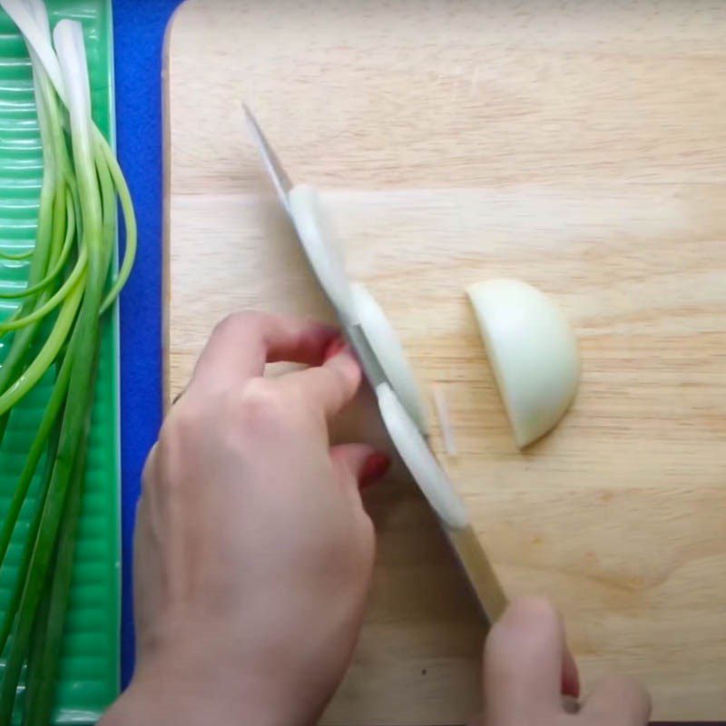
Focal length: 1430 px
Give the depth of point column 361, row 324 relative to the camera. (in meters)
About 0.632 m from the camera.
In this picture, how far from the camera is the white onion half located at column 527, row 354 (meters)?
That's 0.633 m.
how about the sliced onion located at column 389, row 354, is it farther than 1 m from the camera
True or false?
false
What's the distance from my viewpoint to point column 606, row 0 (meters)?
Maybe 0.666 m.
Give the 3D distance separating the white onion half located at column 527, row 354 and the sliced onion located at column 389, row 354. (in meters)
About 0.061 m.
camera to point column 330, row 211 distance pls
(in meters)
That's 0.652 m.
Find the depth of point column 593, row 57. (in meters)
It's 0.663 m away.
